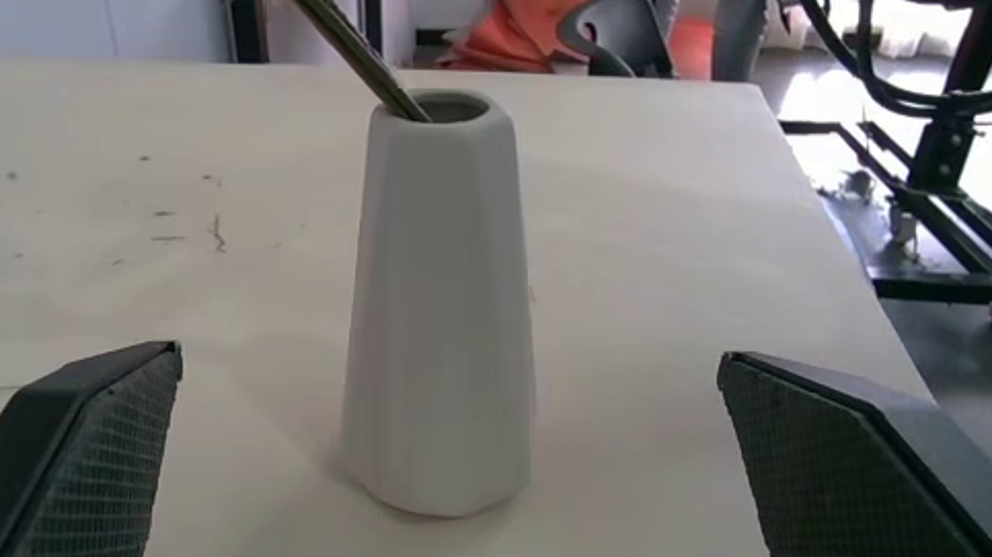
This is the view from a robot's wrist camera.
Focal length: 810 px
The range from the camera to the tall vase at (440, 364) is 261 millimetres.
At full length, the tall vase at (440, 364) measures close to 141 millimetres.
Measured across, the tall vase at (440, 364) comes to 58 millimetres.
